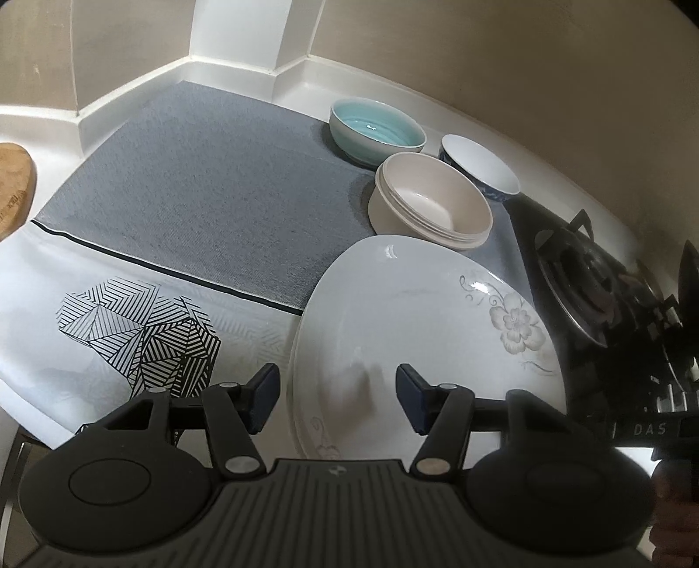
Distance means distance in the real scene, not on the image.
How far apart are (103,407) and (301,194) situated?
25.0 cm

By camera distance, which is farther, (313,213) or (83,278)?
(313,213)

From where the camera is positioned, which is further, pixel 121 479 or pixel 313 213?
pixel 313 213

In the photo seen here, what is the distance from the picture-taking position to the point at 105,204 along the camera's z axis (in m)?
0.231

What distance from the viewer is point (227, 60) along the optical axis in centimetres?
36.3

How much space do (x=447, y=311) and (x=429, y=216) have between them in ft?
0.529

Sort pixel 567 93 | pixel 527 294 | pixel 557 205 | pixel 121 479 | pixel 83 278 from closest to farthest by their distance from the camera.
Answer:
pixel 121 479 < pixel 83 278 < pixel 527 294 < pixel 567 93 < pixel 557 205

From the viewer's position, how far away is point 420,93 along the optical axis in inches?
18.93

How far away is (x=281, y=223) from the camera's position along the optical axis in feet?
0.909

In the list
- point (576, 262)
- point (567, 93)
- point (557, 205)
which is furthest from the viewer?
point (557, 205)

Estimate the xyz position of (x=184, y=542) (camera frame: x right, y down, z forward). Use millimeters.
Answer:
(-26, 42, 37)

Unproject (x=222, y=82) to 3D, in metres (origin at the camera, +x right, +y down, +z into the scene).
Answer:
(-0.172, -0.301, 0.379)

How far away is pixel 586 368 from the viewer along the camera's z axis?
28.7 cm

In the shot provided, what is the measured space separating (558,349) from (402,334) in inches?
8.72

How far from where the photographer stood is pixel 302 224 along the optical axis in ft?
0.931

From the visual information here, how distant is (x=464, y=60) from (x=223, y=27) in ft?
1.250

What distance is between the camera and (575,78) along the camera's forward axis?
367 millimetres

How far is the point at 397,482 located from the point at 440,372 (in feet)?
0.493

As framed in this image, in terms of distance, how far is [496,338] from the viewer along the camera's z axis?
0.231 meters

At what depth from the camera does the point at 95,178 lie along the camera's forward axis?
23.9cm

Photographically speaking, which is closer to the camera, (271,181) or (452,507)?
(452,507)

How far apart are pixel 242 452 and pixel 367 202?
0.296 meters

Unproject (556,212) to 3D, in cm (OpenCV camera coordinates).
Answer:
(41.0, -15.0, 51.2)
